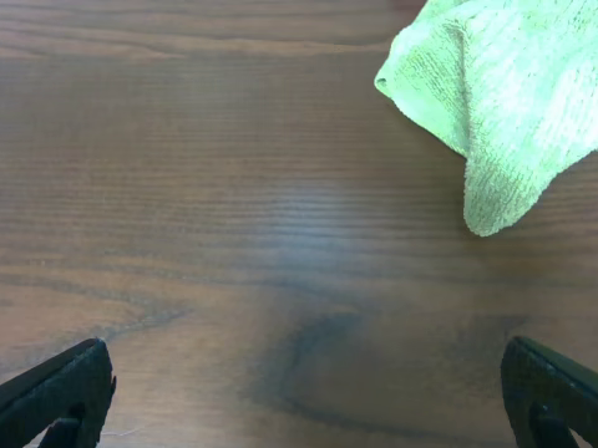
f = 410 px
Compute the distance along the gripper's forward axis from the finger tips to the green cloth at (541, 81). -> ~4.9 inches
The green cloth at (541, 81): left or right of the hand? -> Right
